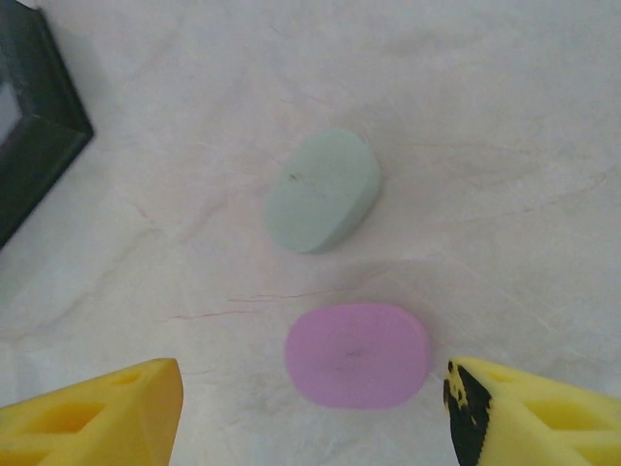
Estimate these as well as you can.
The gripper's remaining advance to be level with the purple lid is 4.4cm.
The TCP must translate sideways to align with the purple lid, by 1.7cm right.
